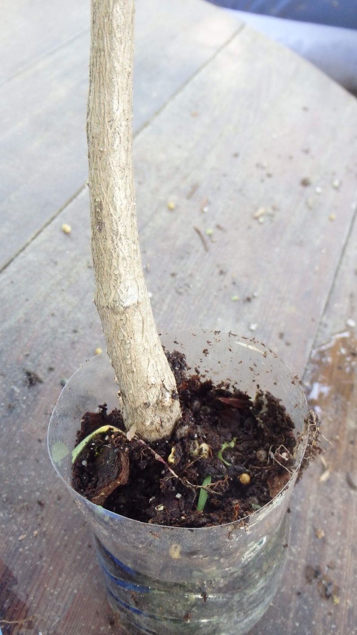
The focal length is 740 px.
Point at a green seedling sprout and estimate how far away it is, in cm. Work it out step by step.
Pixel: (89, 439)
Opposite edges: (72, 454), (111, 425)
Size in the image = √((111 − 72)² + (454 − 425)²) = 49 px
True size ≈ 1.8 cm
Depth = focal length × true size ÷ size in the image = 740 × 1.8 ÷ 49 = 27.2 cm
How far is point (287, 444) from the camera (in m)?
0.277
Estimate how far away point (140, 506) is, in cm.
26.4
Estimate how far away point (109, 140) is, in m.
0.218
